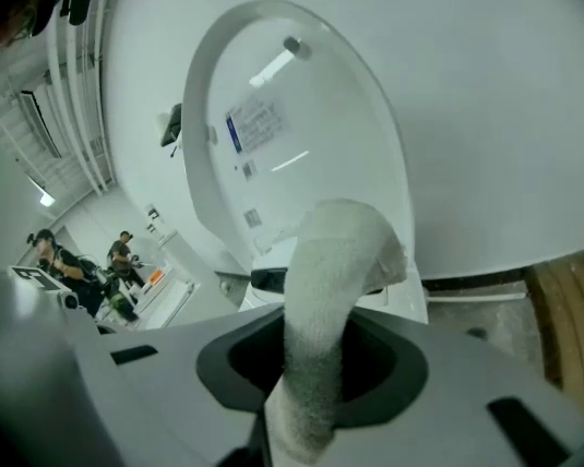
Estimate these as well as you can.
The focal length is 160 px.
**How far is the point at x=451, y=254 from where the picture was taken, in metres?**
Around 0.396 m.

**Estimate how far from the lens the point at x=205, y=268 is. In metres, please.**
Around 0.966 m.

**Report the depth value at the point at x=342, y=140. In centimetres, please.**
Around 20.1 cm.

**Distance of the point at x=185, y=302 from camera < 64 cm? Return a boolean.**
False

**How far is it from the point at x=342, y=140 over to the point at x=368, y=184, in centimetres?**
Around 7.4 cm.

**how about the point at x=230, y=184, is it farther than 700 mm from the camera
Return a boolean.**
False

